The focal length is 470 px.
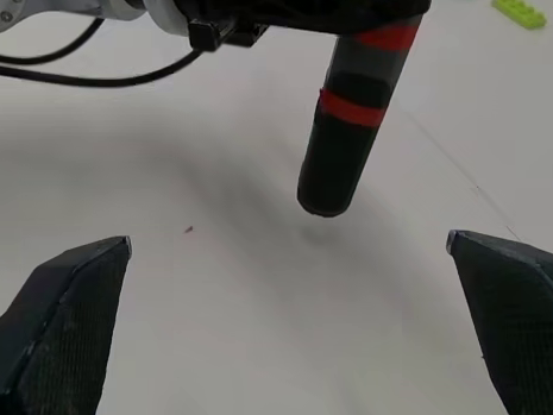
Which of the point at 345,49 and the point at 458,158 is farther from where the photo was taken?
the point at 458,158

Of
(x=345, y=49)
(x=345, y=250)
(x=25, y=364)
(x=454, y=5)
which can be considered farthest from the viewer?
(x=454, y=5)

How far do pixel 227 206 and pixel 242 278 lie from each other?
0.05 metres

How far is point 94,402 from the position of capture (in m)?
0.08

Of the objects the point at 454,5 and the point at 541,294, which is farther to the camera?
the point at 454,5

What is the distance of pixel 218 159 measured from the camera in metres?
0.32

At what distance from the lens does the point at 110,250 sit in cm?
8.9

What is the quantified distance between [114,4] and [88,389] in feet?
0.61

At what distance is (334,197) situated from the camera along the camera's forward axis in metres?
0.24

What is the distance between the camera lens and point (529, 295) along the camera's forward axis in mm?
77

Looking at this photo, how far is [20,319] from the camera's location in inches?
2.49

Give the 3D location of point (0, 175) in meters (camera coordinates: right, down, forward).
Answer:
(-0.167, -0.019, 0.273)

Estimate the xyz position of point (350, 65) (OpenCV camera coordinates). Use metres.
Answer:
(0.029, -0.056, 0.190)

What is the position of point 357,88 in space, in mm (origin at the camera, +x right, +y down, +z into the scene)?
(33, -48, 192)

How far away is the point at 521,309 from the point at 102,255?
73 millimetres

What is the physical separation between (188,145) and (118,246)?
232mm

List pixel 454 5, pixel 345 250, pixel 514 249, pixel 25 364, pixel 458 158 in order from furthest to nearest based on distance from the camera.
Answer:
1. pixel 454 5
2. pixel 458 158
3. pixel 345 250
4. pixel 514 249
5. pixel 25 364

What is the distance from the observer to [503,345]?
84 millimetres

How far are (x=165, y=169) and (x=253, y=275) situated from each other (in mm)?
94

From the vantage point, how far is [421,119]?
0.40 m

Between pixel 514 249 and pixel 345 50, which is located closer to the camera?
pixel 514 249

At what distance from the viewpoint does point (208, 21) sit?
0.19 metres
